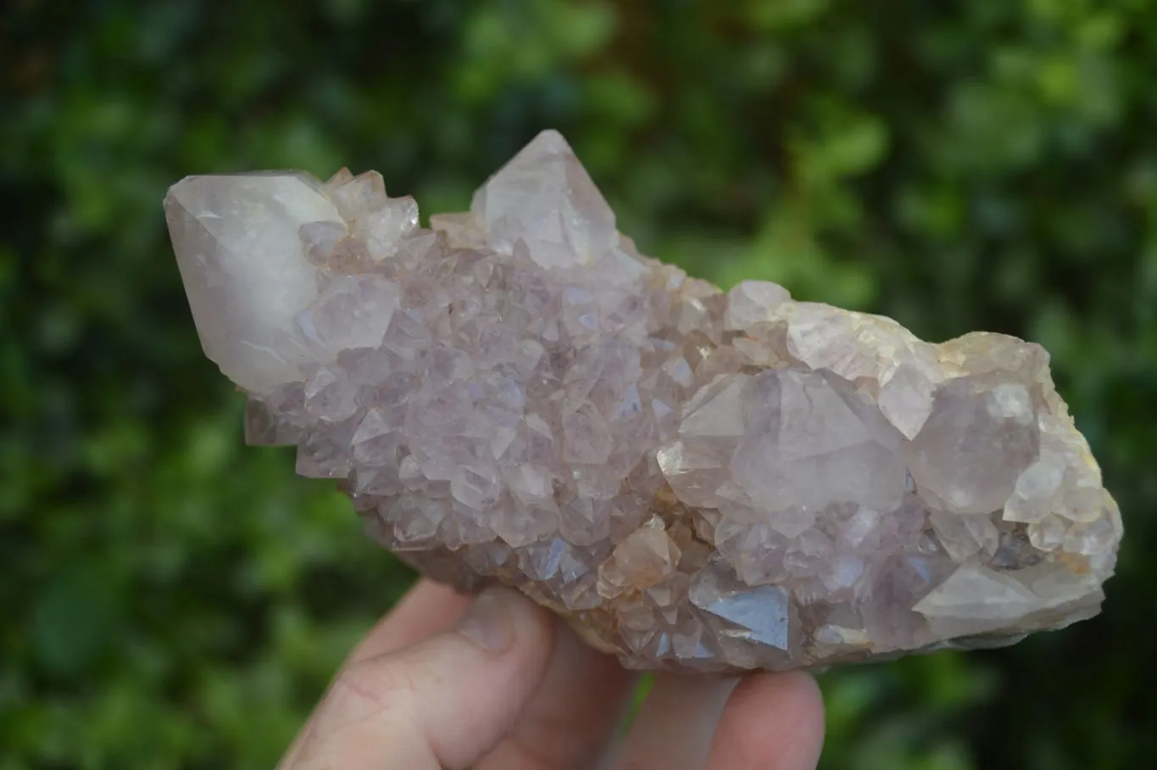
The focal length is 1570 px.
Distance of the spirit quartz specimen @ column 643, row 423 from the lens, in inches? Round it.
Looks like 10 inches.
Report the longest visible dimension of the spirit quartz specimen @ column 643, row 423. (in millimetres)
Approximately 150 millimetres.
